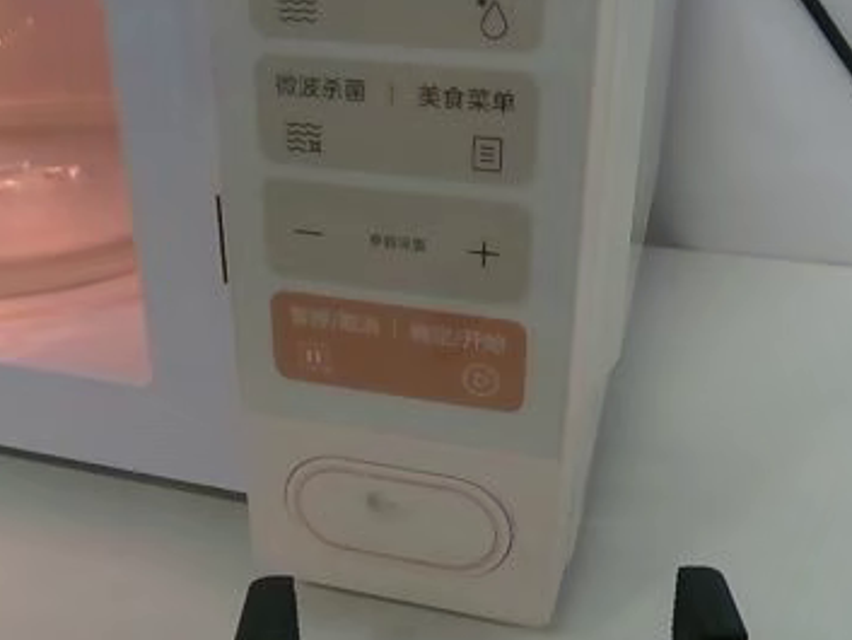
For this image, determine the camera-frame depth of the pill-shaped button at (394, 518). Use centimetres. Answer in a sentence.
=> The camera is separated from the pill-shaped button at (394, 518) by 23.4 centimetres.
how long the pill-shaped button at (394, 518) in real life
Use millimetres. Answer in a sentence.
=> The true length of the pill-shaped button at (394, 518), not its pixel size, is 57 millimetres.
